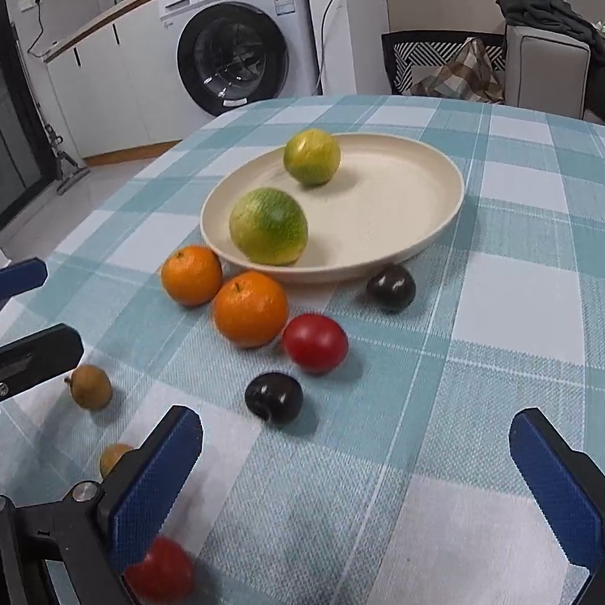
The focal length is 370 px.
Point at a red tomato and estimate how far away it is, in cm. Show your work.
Location: (316, 343)
Opposite edges: (292, 319), (338, 365)
Span in pixels = sqrt((338 - 292)^2 + (365 - 319)^2) = 65 px
Real span: about 3.1 cm
Distance from the camera = focal length * real span / span in pixels = 370 * 3.1 / 65 = 17.6 cm
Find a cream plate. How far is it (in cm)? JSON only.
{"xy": [394, 192], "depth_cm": 29.0}
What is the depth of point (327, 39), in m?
0.997
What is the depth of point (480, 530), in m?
0.128
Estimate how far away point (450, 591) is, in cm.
11.2
